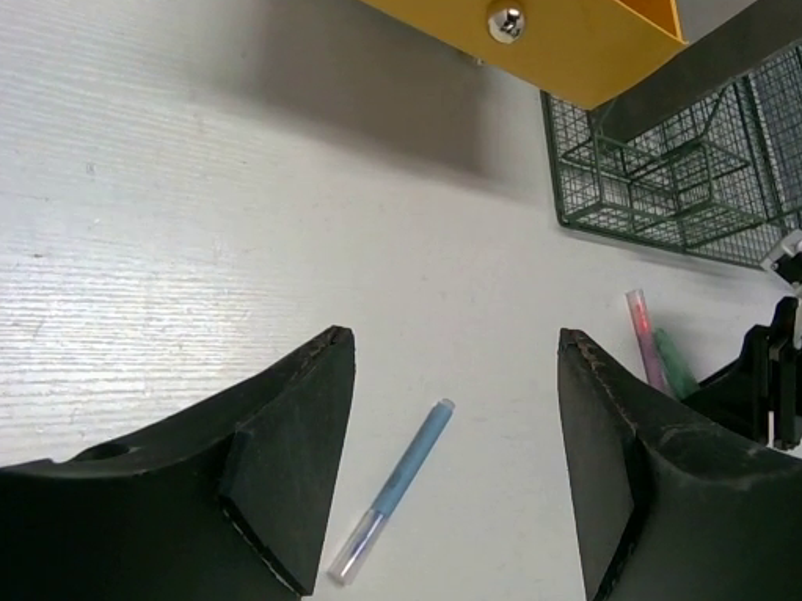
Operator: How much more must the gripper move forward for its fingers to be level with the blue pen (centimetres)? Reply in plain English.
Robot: About 2.4 centimeters, forward only.
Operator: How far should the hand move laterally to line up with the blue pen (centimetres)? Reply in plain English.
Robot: 5.3 centimeters left, more or less.
